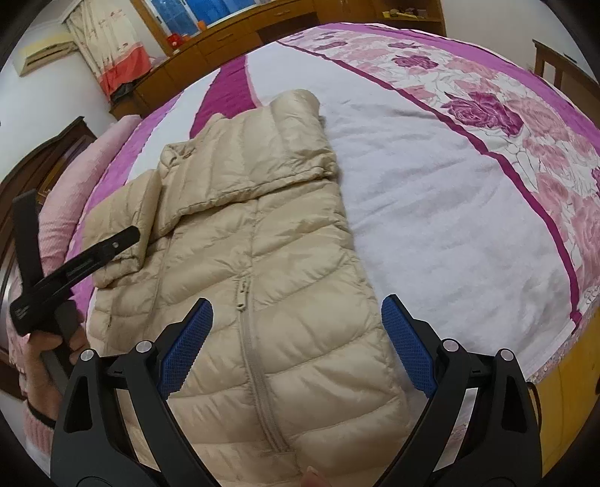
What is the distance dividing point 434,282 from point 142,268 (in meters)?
0.331

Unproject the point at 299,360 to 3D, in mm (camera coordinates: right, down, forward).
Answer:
(1, 77, 129)

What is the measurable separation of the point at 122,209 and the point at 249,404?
12.62 inches

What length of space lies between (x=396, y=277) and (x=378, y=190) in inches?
3.47

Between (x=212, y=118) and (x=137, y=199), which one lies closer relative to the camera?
(x=137, y=199)

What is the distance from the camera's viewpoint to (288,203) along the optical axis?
0.693ft

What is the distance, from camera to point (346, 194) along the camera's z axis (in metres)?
0.216

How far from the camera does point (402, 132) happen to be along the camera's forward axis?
0.229m

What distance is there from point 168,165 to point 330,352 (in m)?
0.433

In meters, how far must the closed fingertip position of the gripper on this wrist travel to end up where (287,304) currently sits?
0.027

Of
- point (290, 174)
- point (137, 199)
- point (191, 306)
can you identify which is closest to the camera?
point (191, 306)

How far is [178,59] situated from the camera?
4.596 feet

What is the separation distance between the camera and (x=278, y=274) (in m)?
0.172

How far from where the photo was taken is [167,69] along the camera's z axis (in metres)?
1.443

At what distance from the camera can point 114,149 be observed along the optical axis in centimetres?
98.5

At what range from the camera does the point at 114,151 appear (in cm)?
98.1

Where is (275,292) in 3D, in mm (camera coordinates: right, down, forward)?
(-16, 39, 164)

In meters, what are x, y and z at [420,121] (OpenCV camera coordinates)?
(0.154, -0.147, 0.229)

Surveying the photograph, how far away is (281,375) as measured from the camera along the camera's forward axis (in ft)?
0.420

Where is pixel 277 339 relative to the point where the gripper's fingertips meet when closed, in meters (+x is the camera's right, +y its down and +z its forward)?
(-0.014, 0.031, 0.011)

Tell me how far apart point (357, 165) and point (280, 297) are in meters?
0.158

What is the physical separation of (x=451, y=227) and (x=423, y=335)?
0.121m

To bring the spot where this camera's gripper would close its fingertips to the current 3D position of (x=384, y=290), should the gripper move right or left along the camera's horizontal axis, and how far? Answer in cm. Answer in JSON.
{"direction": "right", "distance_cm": 6.2}

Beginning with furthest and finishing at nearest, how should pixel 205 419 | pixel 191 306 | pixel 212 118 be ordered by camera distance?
pixel 212 118 > pixel 191 306 > pixel 205 419

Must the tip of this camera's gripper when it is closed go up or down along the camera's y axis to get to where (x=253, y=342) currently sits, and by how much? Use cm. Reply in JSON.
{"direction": "down", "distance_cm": 3.7}

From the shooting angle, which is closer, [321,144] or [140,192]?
[321,144]
